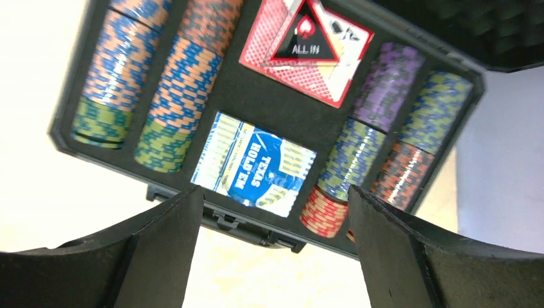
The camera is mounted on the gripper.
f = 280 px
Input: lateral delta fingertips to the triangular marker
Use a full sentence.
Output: The sideways correction needed to align the end effector with the triangular marker is 0.024 m to the right.
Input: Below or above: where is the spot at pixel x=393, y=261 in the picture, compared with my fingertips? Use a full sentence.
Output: In the picture, the spot at pixel x=393, y=261 is below the fingertips.
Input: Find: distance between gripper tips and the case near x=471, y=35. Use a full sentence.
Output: The distance separating the case from the fingertips is 0.223 m.
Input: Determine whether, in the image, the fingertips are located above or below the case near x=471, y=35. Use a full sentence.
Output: The fingertips appear below the case near x=471, y=35 in the image.
